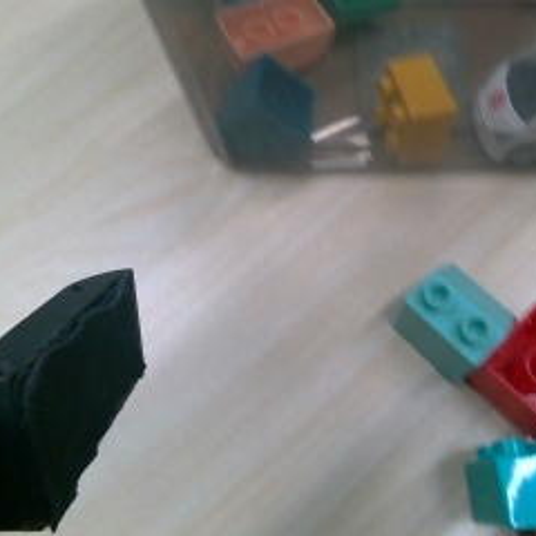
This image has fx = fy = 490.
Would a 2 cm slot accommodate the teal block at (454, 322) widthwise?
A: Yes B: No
B
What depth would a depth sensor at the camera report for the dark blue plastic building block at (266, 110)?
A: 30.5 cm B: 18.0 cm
B
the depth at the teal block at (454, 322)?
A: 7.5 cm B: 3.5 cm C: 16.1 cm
C
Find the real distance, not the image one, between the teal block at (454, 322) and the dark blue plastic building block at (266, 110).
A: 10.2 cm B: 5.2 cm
A
